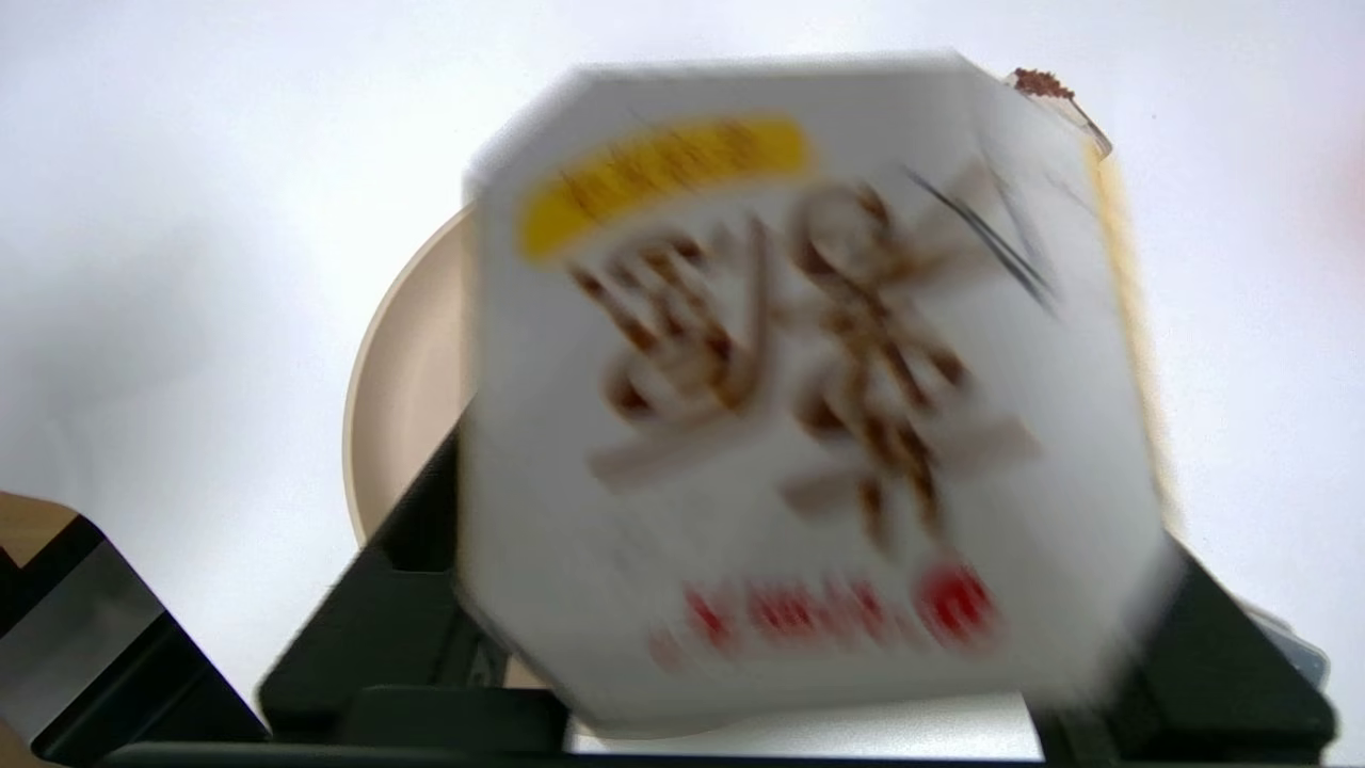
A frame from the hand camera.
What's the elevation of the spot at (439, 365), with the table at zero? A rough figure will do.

0.00 m

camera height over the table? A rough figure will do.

0.28 m

